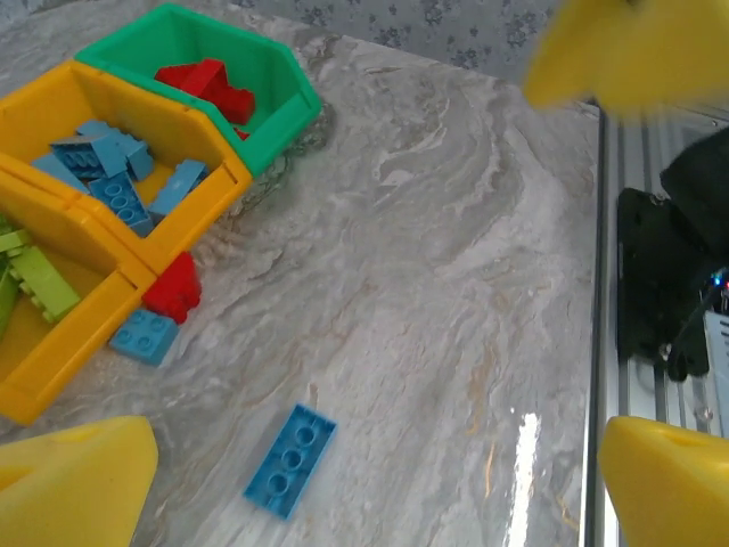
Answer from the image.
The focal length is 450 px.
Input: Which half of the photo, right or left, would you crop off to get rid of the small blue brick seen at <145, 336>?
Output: Left.
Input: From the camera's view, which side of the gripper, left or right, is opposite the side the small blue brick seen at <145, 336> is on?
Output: Right.
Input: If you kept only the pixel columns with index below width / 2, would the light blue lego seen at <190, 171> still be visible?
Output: Yes.
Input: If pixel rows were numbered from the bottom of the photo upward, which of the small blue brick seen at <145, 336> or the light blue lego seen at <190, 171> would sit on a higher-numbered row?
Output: The light blue lego.
